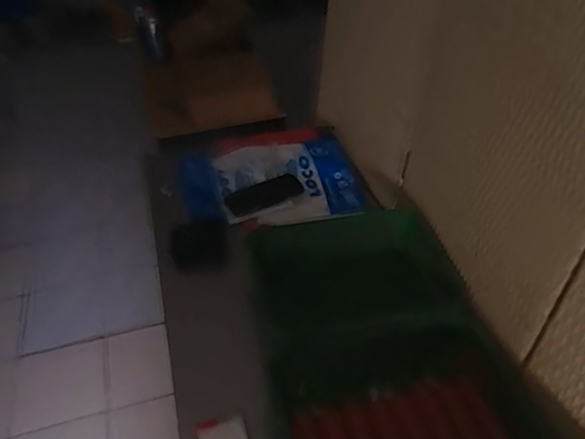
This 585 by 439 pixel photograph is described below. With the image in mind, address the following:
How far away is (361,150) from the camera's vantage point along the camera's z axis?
1.27 meters

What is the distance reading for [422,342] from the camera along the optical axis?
842mm

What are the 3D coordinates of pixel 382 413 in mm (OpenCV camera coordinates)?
(138, 295, 799)

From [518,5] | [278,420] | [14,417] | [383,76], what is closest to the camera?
[278,420]

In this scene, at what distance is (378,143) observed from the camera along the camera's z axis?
48.95 inches

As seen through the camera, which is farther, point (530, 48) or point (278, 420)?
point (530, 48)

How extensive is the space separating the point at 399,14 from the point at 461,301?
68.1 centimetres

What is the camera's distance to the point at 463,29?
43.91 inches

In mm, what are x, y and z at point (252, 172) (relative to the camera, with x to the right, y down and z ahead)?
(-96, -112, 1248)

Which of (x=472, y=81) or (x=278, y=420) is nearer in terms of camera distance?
(x=278, y=420)

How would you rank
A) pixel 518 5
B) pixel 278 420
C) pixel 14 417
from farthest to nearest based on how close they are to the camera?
pixel 14 417
pixel 518 5
pixel 278 420

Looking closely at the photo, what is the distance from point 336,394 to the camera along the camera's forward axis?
83.2 cm

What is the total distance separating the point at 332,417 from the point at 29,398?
4.319 ft

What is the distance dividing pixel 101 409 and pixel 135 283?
0.68m

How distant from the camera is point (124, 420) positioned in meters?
1.64

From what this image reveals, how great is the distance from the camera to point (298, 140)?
1.33 m

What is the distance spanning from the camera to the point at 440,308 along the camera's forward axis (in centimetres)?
85.3

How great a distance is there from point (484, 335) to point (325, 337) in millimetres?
256

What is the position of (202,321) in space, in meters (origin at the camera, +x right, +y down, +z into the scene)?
(-0.163, 0.183, 0.942)

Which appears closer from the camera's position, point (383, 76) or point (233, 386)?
point (233, 386)

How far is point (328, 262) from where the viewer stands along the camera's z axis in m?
1.00

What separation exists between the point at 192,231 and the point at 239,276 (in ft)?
0.46

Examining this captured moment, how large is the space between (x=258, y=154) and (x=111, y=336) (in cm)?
99.6
